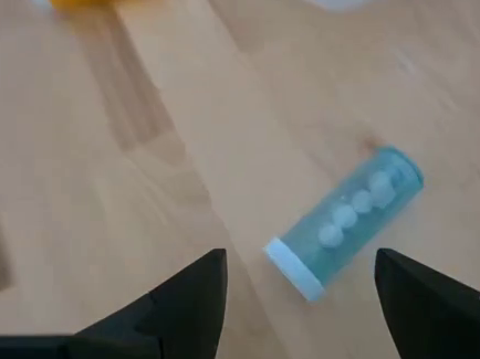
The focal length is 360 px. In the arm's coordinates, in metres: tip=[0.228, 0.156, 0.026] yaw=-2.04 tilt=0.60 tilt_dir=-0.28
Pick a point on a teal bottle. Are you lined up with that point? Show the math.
Teal bottle: at (345, 221)
Spot straight below the gripper: (301, 263)
Offset right in the image: about 0.016 m
Offset up in the image: about 0.015 m
Image right, in the arm's axes = (cos(yaw), sin(yaw)) = (cos(-2.04), sin(-2.04)) = (-0.452, -0.892)
Image up, in the arm's axes = (-sin(yaw), cos(yaw)) = (0.892, -0.452)
Move = offset right * image right + offset up * image up = 0.016 * (-0.452, -0.892) + 0.015 * (0.892, -0.452) = (0.006, -0.021) m
New position = tip + move = (0.228, 0.156) + (0.006, -0.021) = (0.234, 0.135) m
Distance to move = sqrt(0.006^2 + (-0.021)^2) = 0.022 m
Lined up (within 0.02 m)? 0.022 >= 0.02, so no
